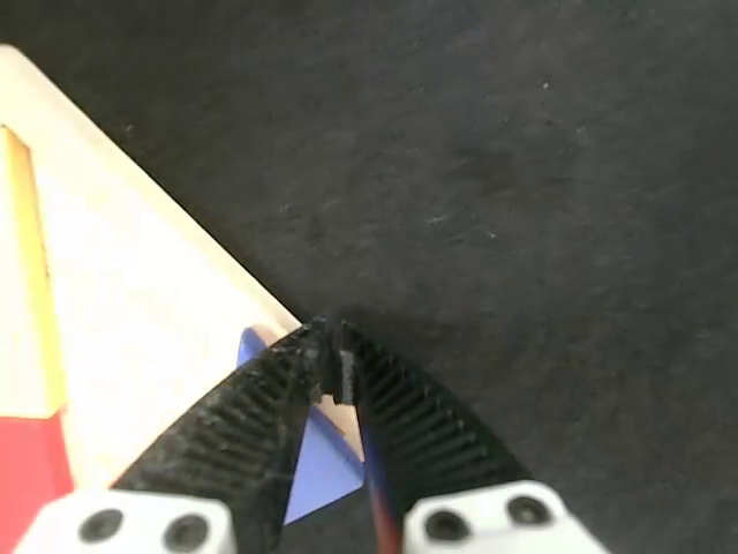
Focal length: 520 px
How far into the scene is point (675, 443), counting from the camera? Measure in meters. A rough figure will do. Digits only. 0.15
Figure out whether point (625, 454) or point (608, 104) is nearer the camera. point (608, 104)
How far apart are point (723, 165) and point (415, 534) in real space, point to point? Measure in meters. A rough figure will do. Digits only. 0.11
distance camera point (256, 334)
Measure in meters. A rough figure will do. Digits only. 0.13
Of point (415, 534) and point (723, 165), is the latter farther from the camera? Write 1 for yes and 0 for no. 1
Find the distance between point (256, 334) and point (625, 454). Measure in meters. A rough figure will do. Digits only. 0.11
